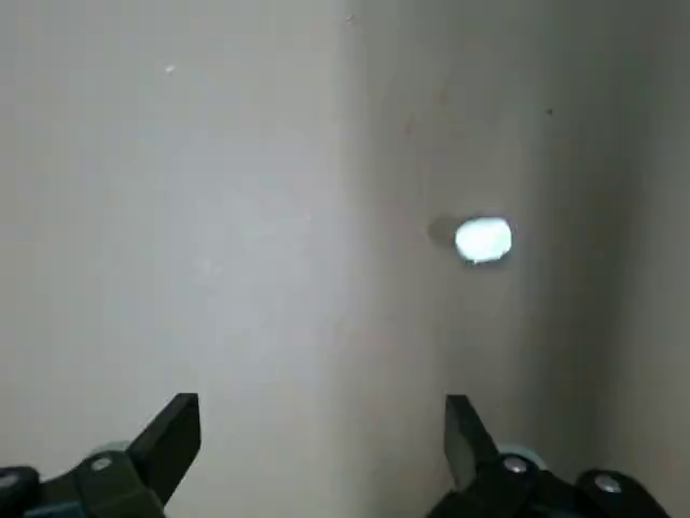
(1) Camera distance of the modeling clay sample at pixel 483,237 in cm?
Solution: Approximately 37.9cm
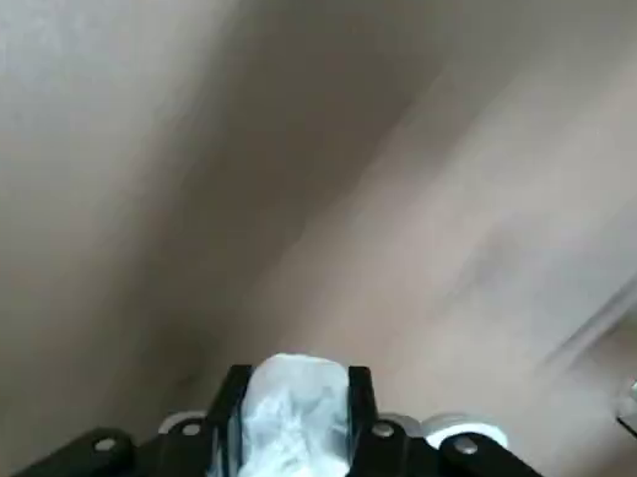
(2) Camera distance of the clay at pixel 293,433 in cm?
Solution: Approximately 13.7cm
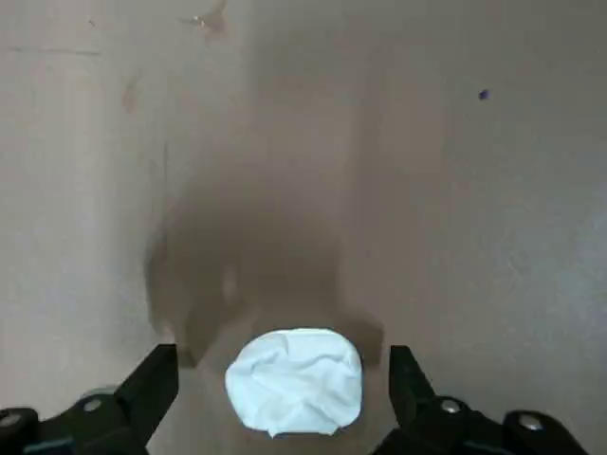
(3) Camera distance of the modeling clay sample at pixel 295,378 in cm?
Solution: Approximately 13.4cm
